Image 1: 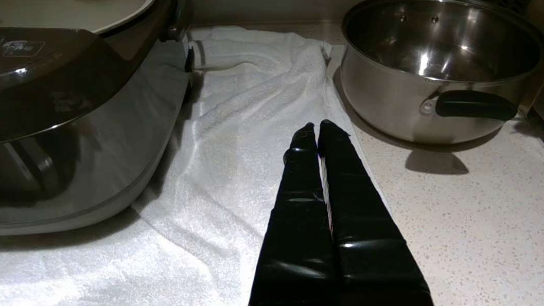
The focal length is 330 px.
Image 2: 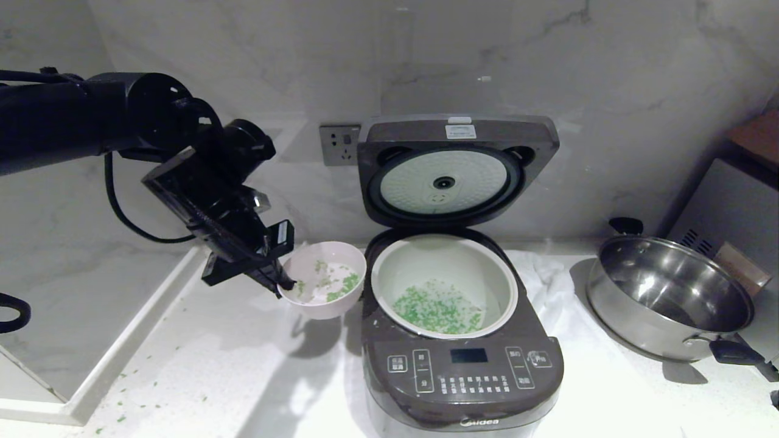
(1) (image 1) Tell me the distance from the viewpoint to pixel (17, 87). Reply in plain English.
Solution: That's 221 millimeters.
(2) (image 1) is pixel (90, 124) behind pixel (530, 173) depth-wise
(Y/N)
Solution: N
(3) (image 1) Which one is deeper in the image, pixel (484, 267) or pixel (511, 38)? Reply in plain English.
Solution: Pixel (511, 38) is the more distant one.
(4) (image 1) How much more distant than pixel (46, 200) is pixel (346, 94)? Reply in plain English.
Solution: Pixel (346, 94) is farther by 166 millimeters.
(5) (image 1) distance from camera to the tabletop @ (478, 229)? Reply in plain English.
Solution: 324 millimeters, roughly.
